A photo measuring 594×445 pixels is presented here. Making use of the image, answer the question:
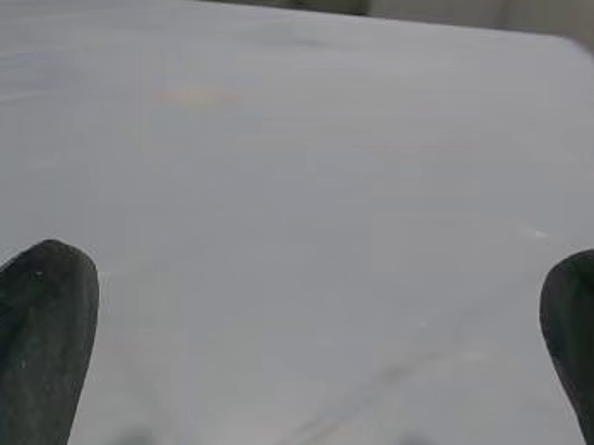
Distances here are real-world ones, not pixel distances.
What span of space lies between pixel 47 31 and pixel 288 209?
475 millimetres

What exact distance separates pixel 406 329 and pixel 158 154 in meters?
0.198

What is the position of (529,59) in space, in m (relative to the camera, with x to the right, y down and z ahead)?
(0.257, -0.181, 0.786)

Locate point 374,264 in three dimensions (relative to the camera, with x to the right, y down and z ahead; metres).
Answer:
(0.034, 0.019, 0.314)

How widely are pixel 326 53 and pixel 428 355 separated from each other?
20.63 inches

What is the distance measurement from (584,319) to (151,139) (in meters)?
0.358

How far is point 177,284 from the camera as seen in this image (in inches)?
10.97

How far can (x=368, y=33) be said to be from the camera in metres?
0.811

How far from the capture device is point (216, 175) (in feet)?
1.264

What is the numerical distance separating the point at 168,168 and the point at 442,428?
22.4 cm

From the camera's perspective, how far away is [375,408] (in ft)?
0.739

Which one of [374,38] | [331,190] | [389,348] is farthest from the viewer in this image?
[374,38]

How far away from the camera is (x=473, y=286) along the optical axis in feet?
1.000

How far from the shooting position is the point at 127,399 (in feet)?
0.705

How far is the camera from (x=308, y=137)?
457mm

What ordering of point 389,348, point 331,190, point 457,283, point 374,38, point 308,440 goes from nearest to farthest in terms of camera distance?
1. point 308,440
2. point 389,348
3. point 457,283
4. point 331,190
5. point 374,38

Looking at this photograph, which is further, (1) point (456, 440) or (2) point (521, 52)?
(2) point (521, 52)

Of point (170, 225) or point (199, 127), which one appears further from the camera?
point (199, 127)

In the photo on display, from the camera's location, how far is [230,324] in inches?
10.17

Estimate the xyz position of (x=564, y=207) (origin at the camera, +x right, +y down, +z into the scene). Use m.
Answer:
(0.150, -0.008, 0.400)

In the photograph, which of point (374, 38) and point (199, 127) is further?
point (374, 38)

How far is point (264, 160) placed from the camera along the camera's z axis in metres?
0.414
